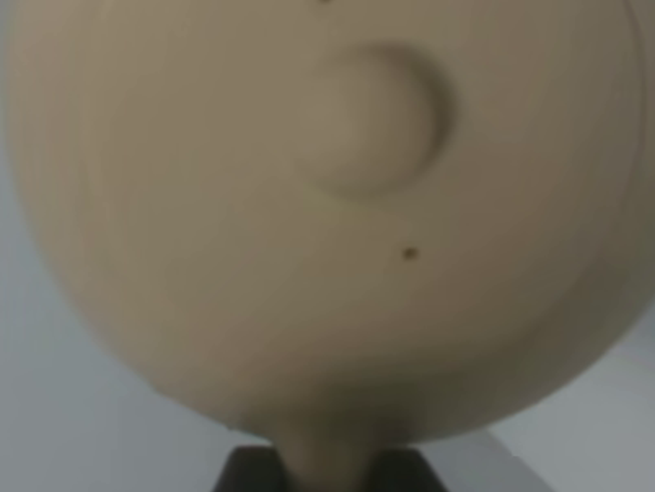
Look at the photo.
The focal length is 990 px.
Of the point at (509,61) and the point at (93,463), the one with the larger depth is the point at (93,463).
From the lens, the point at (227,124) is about 105 mm away.
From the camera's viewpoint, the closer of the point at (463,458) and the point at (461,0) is the point at (461,0).
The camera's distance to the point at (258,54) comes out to 105 mm.
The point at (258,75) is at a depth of 105 mm.
